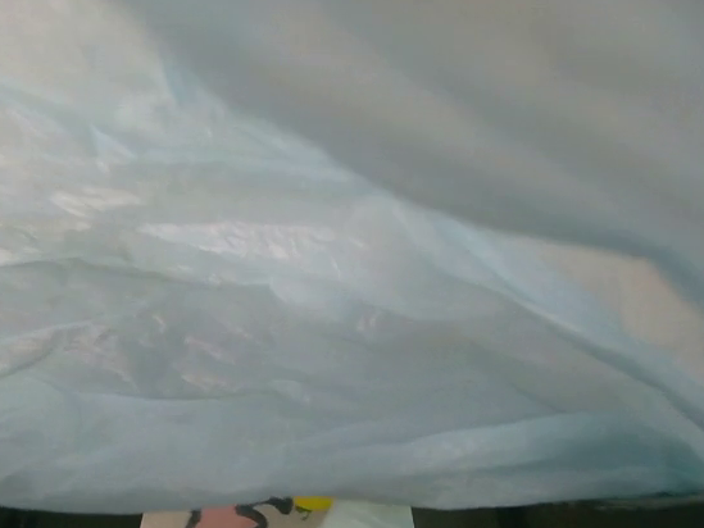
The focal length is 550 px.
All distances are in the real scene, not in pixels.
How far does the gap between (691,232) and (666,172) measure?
0.079ft

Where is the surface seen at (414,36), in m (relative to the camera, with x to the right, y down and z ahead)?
(0.021, -0.078, 0.191)

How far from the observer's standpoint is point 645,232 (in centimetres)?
20.7

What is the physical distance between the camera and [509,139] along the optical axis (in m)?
0.20

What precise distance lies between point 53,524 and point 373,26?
17.1 centimetres

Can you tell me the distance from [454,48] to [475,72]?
0.036ft

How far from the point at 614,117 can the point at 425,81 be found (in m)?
0.07

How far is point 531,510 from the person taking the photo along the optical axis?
6.1 cm

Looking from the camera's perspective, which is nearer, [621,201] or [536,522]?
[536,522]

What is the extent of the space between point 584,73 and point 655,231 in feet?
0.20

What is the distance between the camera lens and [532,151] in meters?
0.20

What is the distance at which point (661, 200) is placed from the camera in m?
0.21

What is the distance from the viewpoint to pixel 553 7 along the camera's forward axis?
0.20 metres

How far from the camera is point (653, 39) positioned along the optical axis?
0.20m

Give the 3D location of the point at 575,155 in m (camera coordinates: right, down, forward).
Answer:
(0.079, -0.039, 0.204)

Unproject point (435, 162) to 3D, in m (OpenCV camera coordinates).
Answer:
(0.027, -0.034, 0.188)

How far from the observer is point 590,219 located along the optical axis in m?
0.20

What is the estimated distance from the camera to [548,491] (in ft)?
0.22

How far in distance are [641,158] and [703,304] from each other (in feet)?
0.19

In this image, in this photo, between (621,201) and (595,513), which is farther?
(621,201)

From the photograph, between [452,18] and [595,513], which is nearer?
[595,513]
